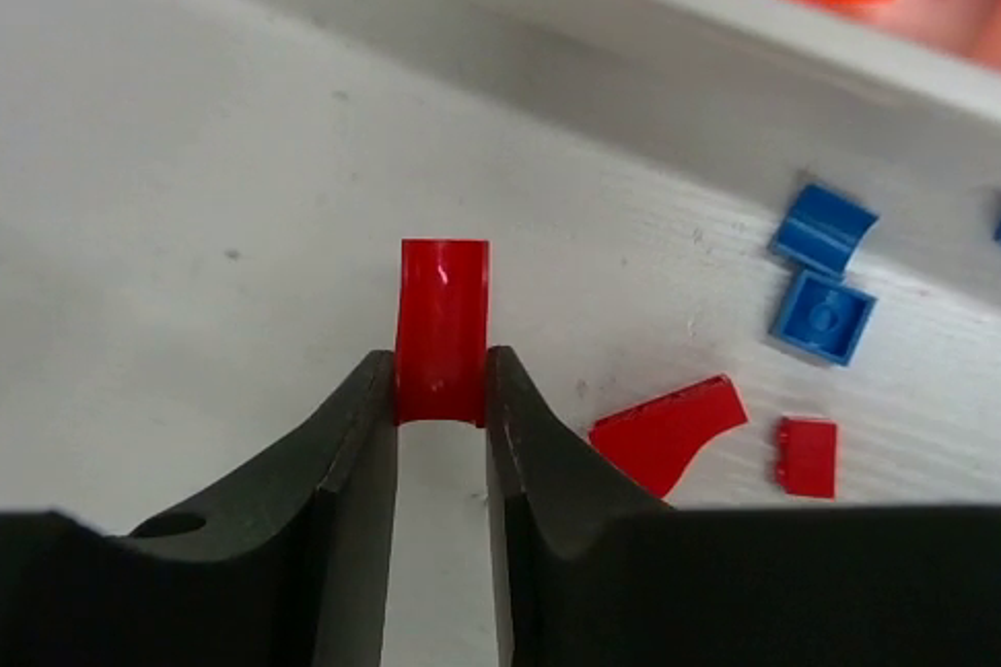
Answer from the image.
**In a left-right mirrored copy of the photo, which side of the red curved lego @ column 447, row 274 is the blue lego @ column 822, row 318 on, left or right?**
Left.

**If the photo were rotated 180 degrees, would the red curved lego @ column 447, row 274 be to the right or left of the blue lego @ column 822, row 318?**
Right.

